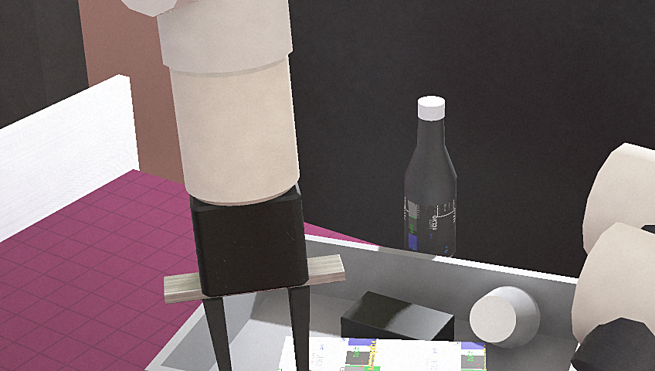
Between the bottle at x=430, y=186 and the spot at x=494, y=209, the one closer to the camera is the bottle at x=430, y=186.
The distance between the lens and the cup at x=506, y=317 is 1.24 meters.
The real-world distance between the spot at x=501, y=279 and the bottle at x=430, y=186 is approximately 0.13 meters.
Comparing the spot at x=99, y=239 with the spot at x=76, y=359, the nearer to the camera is the spot at x=76, y=359.
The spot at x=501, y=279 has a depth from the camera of 1.35 meters.
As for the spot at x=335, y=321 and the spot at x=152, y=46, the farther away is the spot at x=152, y=46.
